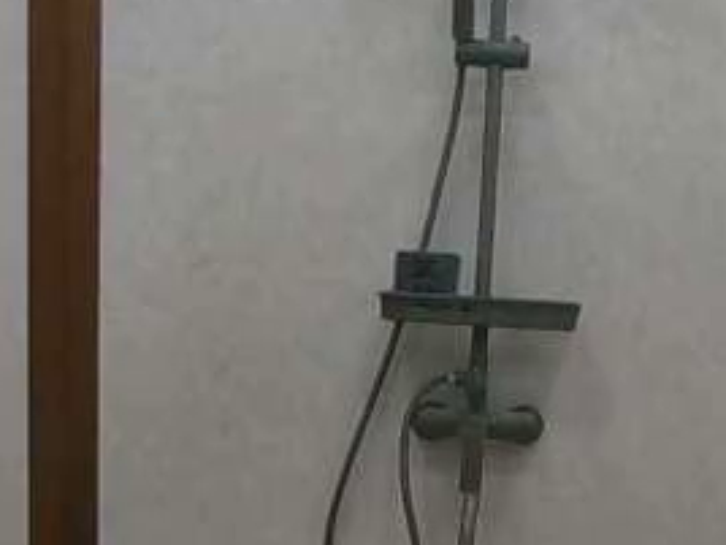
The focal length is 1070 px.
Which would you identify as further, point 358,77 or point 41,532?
point 358,77

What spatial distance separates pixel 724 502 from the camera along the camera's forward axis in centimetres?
153.6

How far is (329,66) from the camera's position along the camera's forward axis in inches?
65.81

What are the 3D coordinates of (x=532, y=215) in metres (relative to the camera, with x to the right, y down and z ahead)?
(0.256, -0.084, 1.610)

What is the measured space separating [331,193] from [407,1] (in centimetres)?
30.4

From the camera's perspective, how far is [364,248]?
1648 millimetres

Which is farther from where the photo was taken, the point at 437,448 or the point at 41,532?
the point at 437,448

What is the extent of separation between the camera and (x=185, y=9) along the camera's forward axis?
1.713 metres

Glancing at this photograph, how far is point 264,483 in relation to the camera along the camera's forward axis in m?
1.655

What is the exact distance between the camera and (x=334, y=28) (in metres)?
1.673

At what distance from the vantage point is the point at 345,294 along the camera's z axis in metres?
1.649

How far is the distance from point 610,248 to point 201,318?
63.0 centimetres

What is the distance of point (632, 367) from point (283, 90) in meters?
0.667

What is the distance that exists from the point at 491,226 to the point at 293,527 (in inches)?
21.70

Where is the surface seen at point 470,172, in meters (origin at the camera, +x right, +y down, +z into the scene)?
(0.164, -0.147, 1.628)

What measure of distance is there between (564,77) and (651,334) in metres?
0.403

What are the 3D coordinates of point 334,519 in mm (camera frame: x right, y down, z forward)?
(-43, 379, 1629)

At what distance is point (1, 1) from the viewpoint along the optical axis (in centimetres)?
176.2

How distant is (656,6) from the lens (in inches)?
62.79

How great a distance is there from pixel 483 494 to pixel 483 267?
349mm
